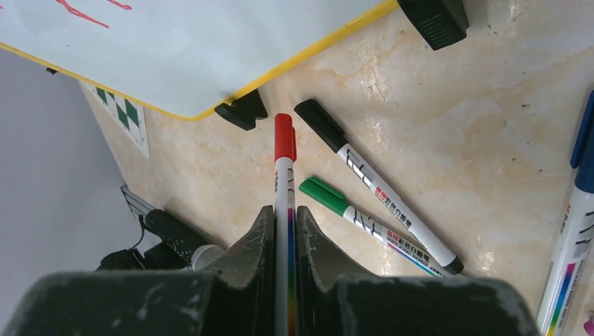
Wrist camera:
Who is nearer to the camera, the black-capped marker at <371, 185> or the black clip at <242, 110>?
Closer: the black-capped marker
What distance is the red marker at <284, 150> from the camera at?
The depth is 17.6 centimetres.
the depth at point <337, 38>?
About 14.5 centimetres from the camera.
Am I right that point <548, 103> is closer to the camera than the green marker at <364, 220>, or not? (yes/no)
Yes.
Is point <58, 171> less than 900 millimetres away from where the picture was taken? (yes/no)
Yes.
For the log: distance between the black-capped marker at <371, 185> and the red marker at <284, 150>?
Somewhere around 5.8 centimetres.
